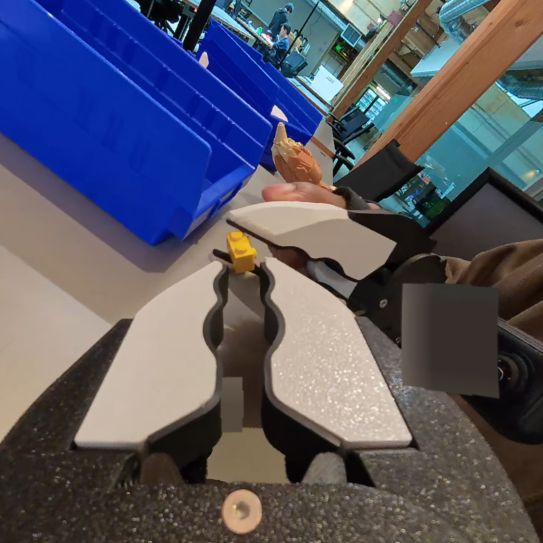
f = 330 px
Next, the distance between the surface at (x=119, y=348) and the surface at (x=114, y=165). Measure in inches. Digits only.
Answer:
7.9
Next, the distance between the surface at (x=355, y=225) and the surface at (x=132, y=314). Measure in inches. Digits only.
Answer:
6.0
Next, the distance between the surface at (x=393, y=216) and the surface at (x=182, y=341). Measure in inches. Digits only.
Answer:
5.1
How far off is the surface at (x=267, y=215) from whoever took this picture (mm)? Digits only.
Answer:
144
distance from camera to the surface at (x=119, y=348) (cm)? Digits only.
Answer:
8.0
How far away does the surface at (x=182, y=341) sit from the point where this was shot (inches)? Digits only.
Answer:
3.3
